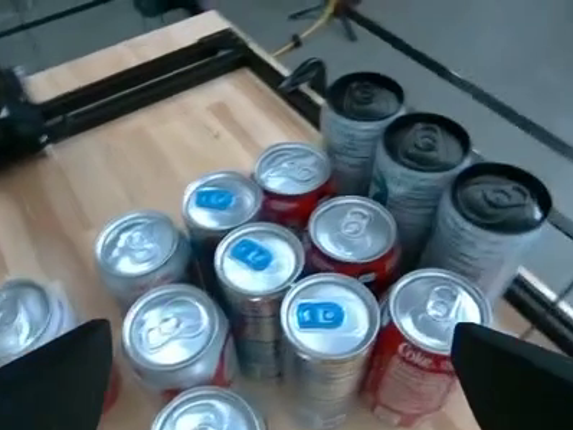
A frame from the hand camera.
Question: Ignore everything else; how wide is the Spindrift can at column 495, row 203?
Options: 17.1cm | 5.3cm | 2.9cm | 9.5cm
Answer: 5.3cm

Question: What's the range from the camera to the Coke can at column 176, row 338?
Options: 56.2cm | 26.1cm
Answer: 26.1cm

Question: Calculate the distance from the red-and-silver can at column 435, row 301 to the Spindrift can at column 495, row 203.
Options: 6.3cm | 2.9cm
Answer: 6.3cm

